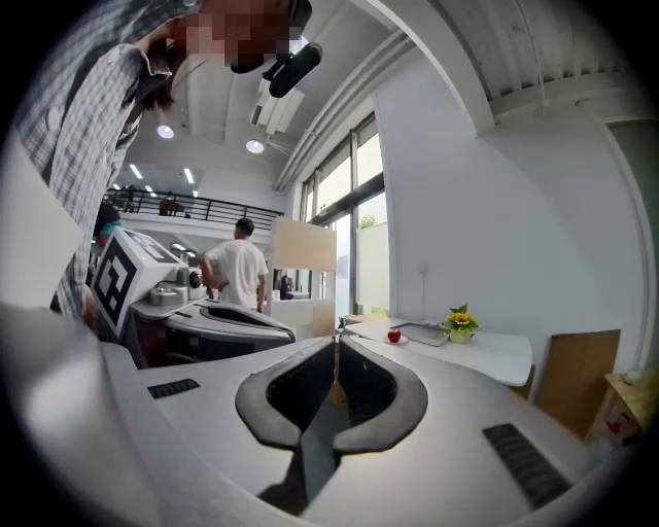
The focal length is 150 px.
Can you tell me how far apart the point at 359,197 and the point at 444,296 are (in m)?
2.088

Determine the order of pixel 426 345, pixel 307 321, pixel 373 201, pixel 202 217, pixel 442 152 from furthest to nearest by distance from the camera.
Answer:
pixel 202 217 > pixel 373 201 > pixel 307 321 > pixel 442 152 > pixel 426 345

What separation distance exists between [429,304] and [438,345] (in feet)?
2.065

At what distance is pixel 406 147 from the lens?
151.2 centimetres

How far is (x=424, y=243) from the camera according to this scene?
4.398 feet

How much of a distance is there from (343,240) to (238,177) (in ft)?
16.146

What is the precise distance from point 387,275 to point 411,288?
2.135 ft

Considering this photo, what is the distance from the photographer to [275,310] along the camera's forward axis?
181.8cm

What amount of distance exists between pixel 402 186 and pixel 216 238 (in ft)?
18.130

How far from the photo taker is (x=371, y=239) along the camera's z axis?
2.394 metres

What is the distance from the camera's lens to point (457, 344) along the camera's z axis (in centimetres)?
67.2

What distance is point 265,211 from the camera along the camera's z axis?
532.1 cm

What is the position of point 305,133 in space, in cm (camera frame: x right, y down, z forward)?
(-81.5, -346.6, 340.1)

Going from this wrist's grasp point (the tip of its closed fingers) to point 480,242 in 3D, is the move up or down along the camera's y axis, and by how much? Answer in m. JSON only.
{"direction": "up", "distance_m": 0.212}

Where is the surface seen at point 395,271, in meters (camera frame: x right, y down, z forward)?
(0.636, 0.086, 1.585)

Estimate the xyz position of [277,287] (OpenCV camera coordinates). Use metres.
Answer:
(-1.677, 0.708, 4.284)

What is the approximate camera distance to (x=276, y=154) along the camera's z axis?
4.813 metres

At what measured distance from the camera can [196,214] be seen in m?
4.013

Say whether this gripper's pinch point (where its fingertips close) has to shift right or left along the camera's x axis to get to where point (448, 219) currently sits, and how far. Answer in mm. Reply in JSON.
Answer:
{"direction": "right", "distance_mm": 984}

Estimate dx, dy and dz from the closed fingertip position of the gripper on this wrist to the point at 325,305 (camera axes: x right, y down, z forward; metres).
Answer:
(-0.140, 0.569, 2.139)

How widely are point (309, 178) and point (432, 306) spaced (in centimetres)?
542.2

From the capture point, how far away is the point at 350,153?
295.7cm

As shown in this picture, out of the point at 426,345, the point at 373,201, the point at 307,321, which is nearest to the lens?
the point at 426,345

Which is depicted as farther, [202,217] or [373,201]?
[202,217]

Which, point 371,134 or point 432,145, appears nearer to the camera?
point 432,145

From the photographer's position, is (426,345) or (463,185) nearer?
(426,345)

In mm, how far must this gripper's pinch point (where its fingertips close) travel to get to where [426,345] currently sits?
899
